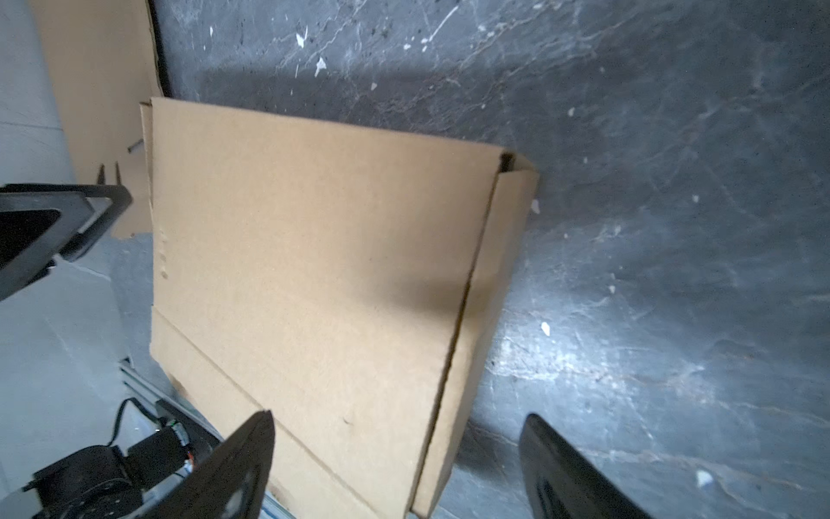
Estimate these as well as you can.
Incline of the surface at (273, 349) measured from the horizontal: 4°
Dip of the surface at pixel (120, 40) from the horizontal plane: 1°
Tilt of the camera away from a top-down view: 32°
